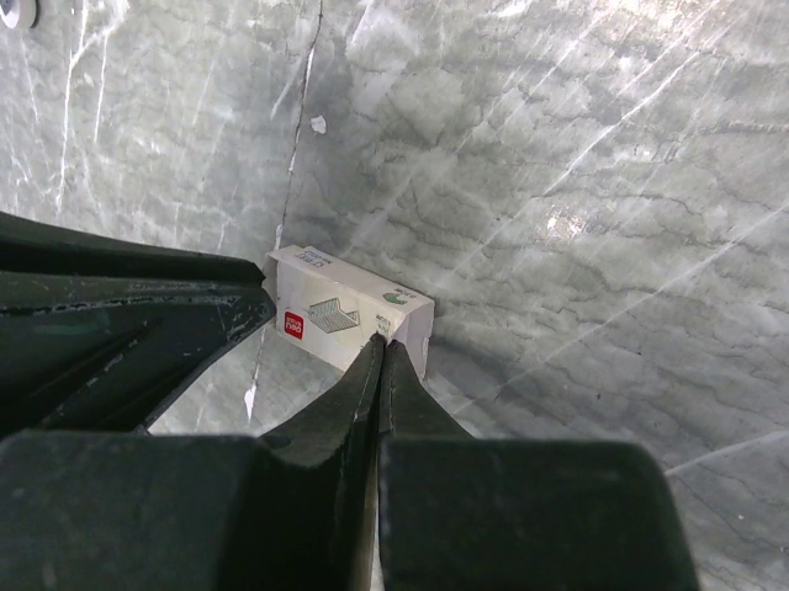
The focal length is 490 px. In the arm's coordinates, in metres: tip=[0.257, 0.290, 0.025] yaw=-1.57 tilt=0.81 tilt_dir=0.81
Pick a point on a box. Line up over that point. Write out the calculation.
Box: at (340, 313)
Spot straight below the gripper: (410, 339)
Gap right in the picture ≈ -0.015 m
Gap up in the picture ≈ 0.010 m
Picture right, in the arm's axes = (cos(yaw), sin(yaw)) = (cos(-1.57), sin(-1.57)) = (0.001, -1.000)
Picture up, in the arm's axes = (-sin(yaw), cos(yaw)) = (1.000, 0.001)
Move = gap right × picture right + gap up × picture up = -0.015 × (0.001, -1.000) + 0.010 × (1.000, 0.001) = (0.010, 0.015) m
New position = tip + move = (0.257, 0.290) + (0.010, 0.015) = (0.267, 0.305) m
Distance to move = √(0.010² + 0.015²) = 0.018 m
Lined up before the move (within 0.02 m)? 0.018 < 0.02, so yes
